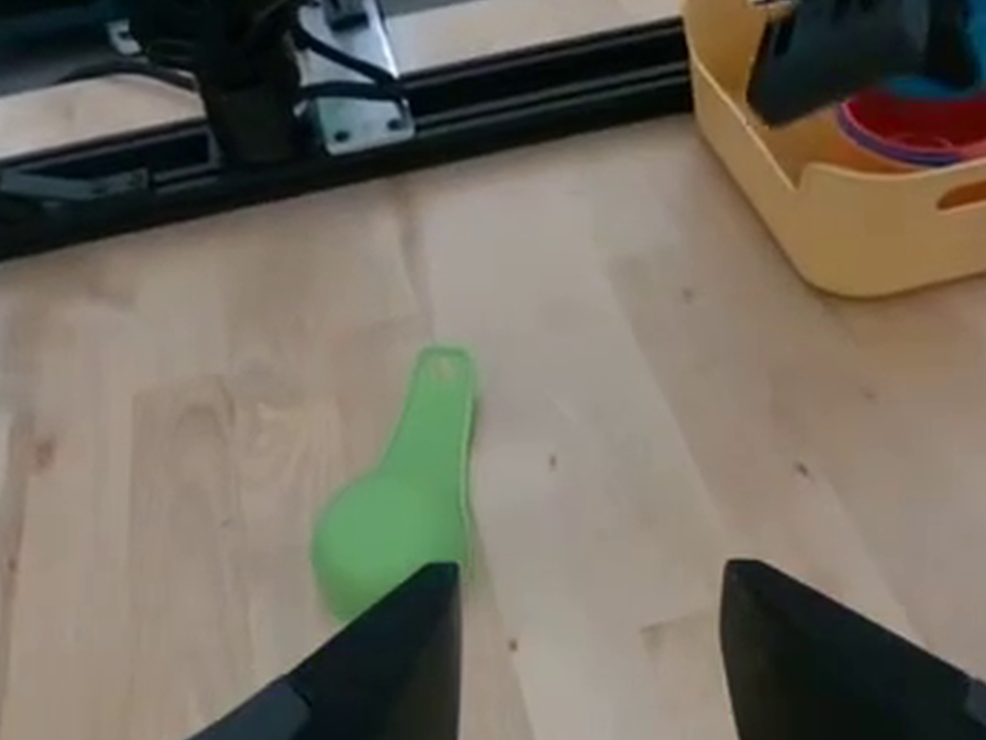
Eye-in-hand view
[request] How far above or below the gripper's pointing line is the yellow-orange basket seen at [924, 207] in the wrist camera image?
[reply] up by 1.3 centimeters
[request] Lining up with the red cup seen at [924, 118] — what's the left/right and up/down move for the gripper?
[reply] right by 17.8 centimeters, then up by 4.7 centimeters
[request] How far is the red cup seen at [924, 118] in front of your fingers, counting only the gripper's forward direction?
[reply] 33.7 centimeters
